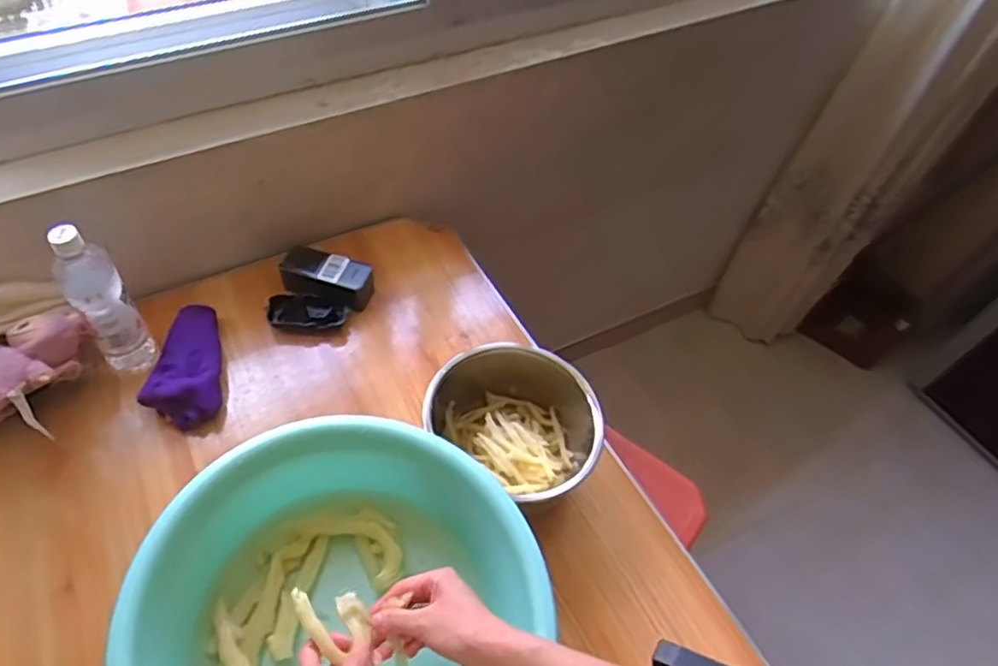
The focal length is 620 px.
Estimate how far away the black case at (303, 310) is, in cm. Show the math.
Edges: (266, 310), (350, 314)
Actual size ≈ 12.0 cm
Size in the image = sqrt((350 - 266)^2 + (314 - 310)^2) = 84 px
Distance = focal length * actual size / size in the image = 620 * 12.0 / 84 = 88.6 cm
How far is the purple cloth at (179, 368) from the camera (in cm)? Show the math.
Edges: (215, 310), (163, 416)
Actual size ≈ 15.4 cm
Size in the image = sqrt((215 - 163)^2 + (416 - 310)^2) = 118 px
Distance = focal length * actual size / size in the image = 620 * 15.4 / 118 = 80.9 cm
